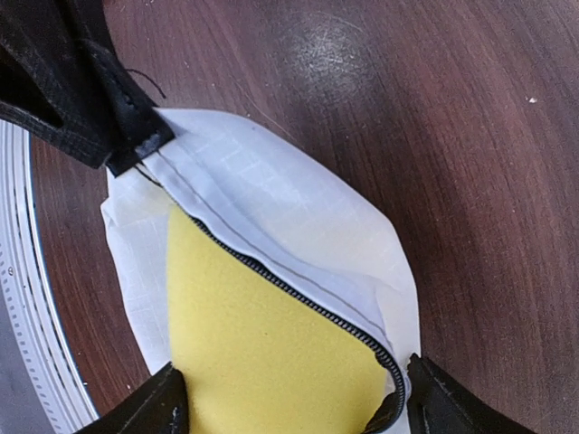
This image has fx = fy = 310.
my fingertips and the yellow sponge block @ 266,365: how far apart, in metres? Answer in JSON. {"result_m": 0.019}
